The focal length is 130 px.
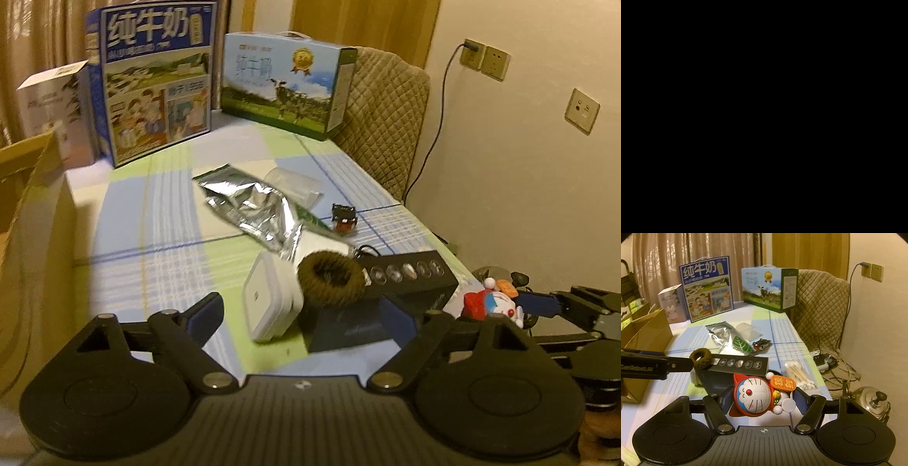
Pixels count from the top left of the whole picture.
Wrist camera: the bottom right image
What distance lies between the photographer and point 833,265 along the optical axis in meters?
0.610

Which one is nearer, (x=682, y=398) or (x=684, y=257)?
(x=682, y=398)

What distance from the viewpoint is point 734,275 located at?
130.9cm

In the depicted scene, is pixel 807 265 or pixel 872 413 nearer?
pixel 872 413

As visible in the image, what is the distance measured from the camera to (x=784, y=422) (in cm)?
21.4

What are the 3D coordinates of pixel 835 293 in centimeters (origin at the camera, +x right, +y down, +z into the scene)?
(44.0, -38.9, 67.5)

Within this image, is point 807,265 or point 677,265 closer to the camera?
point 807,265

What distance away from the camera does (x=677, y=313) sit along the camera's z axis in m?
0.536

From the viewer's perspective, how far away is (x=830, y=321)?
30.60 inches

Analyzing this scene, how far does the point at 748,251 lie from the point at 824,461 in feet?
5.207

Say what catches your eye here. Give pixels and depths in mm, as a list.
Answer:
- checked tablecloth (782, 333): 445 mm

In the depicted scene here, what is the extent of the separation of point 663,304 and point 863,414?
77.2 centimetres

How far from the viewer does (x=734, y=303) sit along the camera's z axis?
715mm

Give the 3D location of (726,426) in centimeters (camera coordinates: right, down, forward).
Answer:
(-1.9, 3.4, 5.7)

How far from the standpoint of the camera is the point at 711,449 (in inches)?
1.62

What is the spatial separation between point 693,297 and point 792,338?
45.1 centimetres

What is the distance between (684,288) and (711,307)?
16.1 centimetres

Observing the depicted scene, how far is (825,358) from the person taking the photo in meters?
0.760
